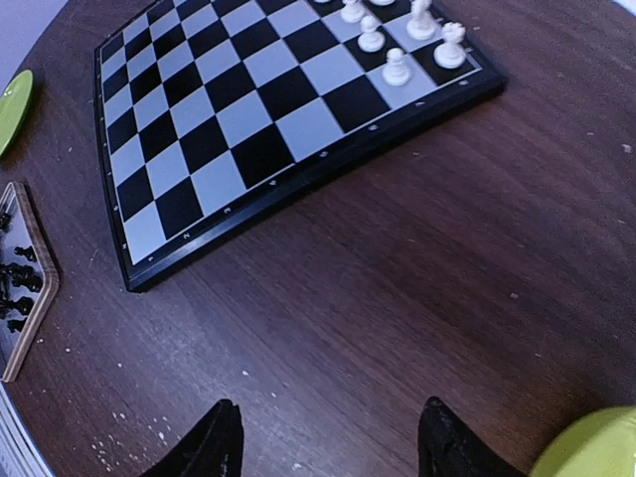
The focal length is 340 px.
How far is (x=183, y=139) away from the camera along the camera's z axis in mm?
210

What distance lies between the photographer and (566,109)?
0.568 ft

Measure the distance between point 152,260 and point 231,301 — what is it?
59mm

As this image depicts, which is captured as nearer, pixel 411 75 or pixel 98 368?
pixel 411 75

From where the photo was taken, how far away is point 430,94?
17.8 centimetres

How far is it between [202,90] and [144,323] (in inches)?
6.69

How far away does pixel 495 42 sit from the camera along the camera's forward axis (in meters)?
0.192

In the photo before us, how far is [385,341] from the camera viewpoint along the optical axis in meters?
0.176

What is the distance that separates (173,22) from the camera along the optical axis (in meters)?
0.244

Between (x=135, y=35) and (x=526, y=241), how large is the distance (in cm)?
37.0

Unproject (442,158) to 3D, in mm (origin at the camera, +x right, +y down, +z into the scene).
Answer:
(70, -46, 187)

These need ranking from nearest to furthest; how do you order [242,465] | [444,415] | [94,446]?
[444,415] < [242,465] < [94,446]

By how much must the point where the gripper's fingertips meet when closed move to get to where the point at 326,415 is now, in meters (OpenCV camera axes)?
(0.000, 0.048, 0.082)

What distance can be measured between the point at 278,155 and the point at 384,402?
0.152 meters

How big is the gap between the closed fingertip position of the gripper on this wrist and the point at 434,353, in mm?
97

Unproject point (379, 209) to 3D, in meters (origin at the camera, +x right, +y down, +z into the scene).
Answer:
(0.032, -0.015, 0.190)

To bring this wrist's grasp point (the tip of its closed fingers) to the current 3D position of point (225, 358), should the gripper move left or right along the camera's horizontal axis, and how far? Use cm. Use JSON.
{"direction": "left", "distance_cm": 6.2}

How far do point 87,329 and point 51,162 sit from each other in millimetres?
193

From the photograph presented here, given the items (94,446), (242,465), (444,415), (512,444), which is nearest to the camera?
(444,415)

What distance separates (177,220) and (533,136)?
229 millimetres

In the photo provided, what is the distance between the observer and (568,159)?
16.8 centimetres

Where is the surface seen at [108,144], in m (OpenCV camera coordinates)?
(-0.175, -0.075, 0.231)

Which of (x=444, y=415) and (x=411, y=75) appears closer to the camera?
(x=444, y=415)

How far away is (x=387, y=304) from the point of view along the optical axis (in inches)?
7.05

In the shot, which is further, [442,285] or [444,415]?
[442,285]

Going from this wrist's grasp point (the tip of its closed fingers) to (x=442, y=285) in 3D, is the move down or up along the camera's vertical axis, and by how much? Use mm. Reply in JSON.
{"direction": "up", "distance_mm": 28}

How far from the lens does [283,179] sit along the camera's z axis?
0.188 meters
